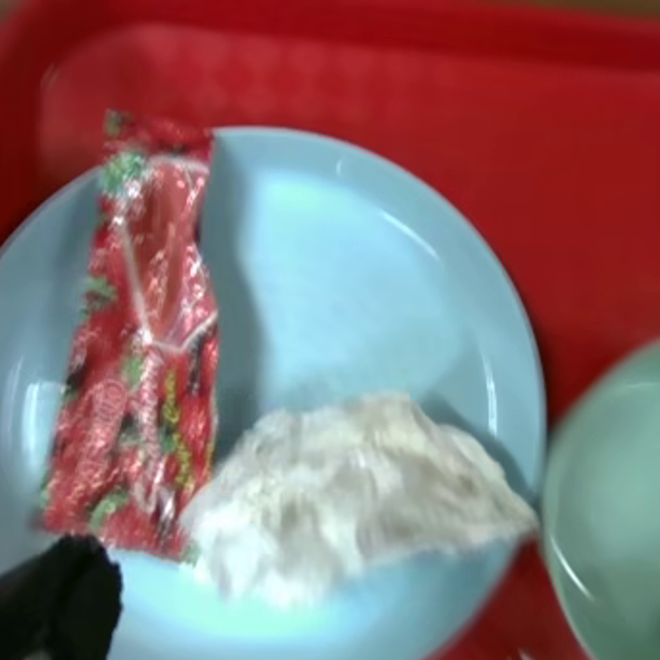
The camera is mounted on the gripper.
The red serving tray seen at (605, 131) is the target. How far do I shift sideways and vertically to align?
77 mm right and 41 mm up to line up with the red serving tray seen at (605, 131).
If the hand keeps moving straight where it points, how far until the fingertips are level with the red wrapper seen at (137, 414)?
98 mm in the pointing direction.
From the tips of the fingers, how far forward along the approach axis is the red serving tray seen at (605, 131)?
Roughly 187 mm.
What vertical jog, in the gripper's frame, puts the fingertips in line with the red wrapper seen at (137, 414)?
The TCP, moving up or down in the tool frame to center on the red wrapper seen at (137, 414), needs to go 34 mm down.
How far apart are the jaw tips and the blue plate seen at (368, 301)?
My estimate: 137 mm.
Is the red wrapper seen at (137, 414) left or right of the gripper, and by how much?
I'd say 86 mm left.
